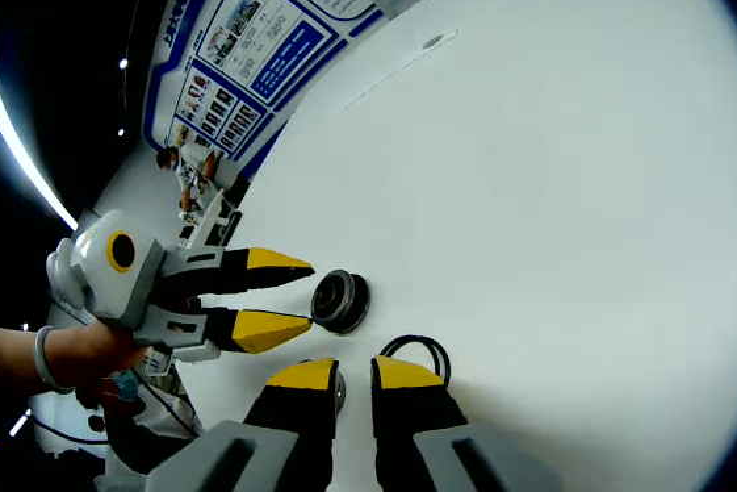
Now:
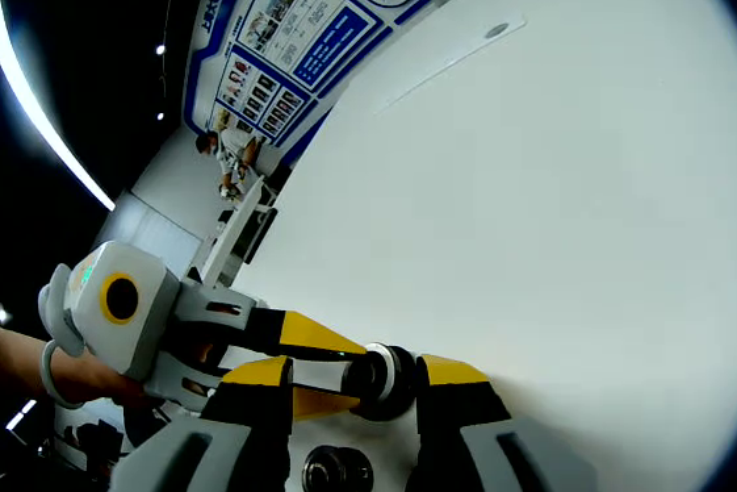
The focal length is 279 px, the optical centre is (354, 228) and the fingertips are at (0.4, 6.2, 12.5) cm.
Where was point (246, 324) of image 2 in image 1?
[220, 262]
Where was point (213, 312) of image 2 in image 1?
[193, 262]
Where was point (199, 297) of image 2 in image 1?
[180, 256]
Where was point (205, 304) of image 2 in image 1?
[186, 259]
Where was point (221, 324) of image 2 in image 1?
[200, 268]
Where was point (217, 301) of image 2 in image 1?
[195, 255]
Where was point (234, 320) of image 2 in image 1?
[210, 262]
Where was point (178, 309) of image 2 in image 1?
[164, 267]
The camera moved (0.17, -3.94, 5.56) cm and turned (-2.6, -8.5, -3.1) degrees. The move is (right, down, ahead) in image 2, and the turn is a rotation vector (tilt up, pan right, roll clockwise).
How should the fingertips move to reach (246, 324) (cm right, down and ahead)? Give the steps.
In image 1: (220, 262)
Lens distortion: too large to triangulate
Depth ≈ 14.1 cm
Right of the camera ≈ -6.0 cm
Down from the camera ≈ 5.4 cm
From the fingertips = (right, down, depth) - fingertips = (-6.0, 5.4, 14.1) - (0.4, 6.2, 12.5) = (-6.4, -0.8, 1.6) cm
Between the fingers? no
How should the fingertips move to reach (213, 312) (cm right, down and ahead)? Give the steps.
In image 1: (193, 262)
Lens distortion: too large to triangulate
Depth ≈ 14.6 cm
Right of the camera ≈ -8.4 cm
Down from the camera ≈ 5.0 cm
From the fingertips = (right, down, depth) - fingertips = (-8.4, 5.0, 14.6) - (0.4, 6.2, 12.5) = (-8.8, -1.2, 2.1) cm
Between the fingers? no
